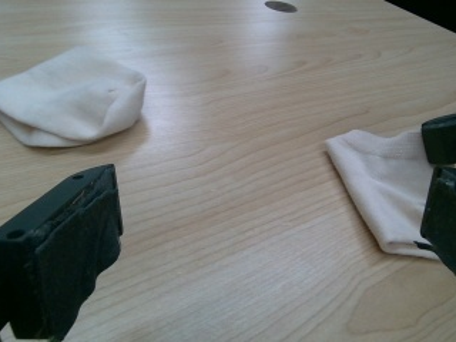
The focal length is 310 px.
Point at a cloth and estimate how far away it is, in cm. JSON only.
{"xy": [69, 103], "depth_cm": 19.0}
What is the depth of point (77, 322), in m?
0.121
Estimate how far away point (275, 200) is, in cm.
18.2
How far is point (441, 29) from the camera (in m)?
0.503
